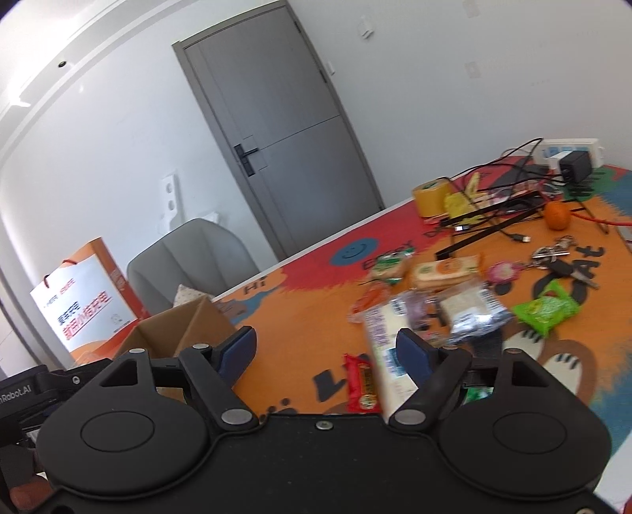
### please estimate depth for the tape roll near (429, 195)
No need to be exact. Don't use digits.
Fifty-one centimetres.

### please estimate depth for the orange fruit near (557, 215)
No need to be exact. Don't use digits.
Thirty centimetres.

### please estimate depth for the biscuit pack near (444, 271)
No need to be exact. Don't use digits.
Thirty-three centimetres.

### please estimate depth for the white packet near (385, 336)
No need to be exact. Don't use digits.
Twenty-five centimetres.

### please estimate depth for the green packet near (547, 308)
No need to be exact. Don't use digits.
Twenty centimetres.

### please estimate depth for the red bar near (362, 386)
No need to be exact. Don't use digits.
Twenty-four centimetres.

